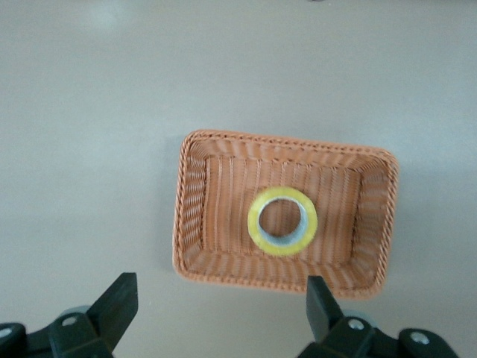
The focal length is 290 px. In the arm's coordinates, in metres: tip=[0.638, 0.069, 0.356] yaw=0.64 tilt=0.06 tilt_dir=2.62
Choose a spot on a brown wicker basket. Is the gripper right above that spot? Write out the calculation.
Brown wicker basket: pixel (189, 217)
Where the gripper would land: (240, 210)
Gap right in the picture ≈ -0.085 m
Gap up in the picture ≈ -0.007 m
Picture right, in the arm's axes = (cos(yaw), sin(yaw)) = (cos(0.64), sin(0.64)) = (0.802, 0.597)
Picture up, in the arm's axes = (-sin(yaw), cos(yaw)) = (-0.597, 0.802)
Move = gap right × picture right + gap up × picture up = -0.085 × (0.802, 0.597) + (-0.007) × (-0.597, 0.802) = (-0.064, -0.056) m
New position = tip + move = (0.638, 0.069) + (-0.064, -0.056) = (0.574, 0.013) m
Length of the move = √((-0.064)² + (-0.056)²) = 0.085 m
Lined up (within 0.02 m)? 0.085 ≥ 0.02, so no
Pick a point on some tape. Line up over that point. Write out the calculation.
Tape: pixel (282, 221)
Where the gripper would land: (240, 210)
Gap right in the picture ≈ 0.076 m
Gap up in the picture ≈ -0.022 m
Picture right, in the arm's axes = (cos(yaw), sin(yaw)) = (cos(0.64), sin(0.64)) = (0.802, 0.597)
Picture up, in the arm's axes = (-sin(yaw), cos(yaw)) = (-0.597, 0.802)
Move = gap right × picture right + gap up × picture up = 0.076 × (0.802, 0.597) + (-0.022) × (-0.597, 0.802) = (0.074, 0.028) m
New position = tip + move = (0.638, 0.069) + (0.074, 0.028) = (0.712, 0.097) m
Length of the move = √(0.074² + 0.028²) = 0.079 m
Already lined up (within 0.02 m)? 0.079 ≥ 0.02, so no
